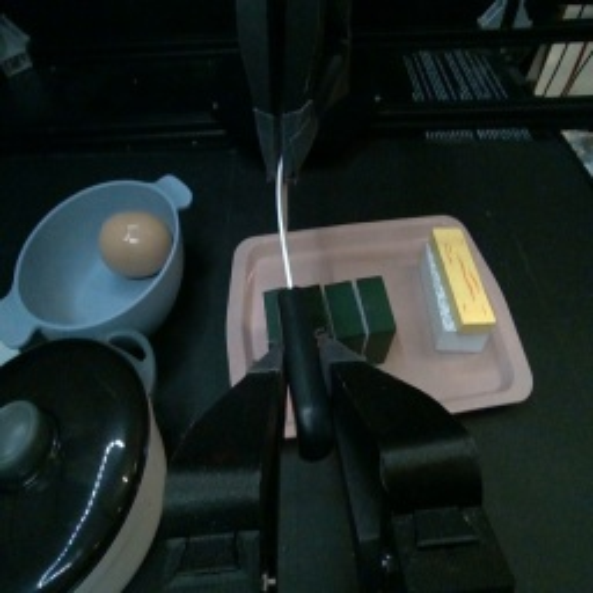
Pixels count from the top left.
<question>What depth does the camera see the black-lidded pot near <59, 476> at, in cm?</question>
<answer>About 16.2 cm</answer>
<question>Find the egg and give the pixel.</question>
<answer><133, 235></answer>
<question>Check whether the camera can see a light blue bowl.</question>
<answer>Yes</answer>
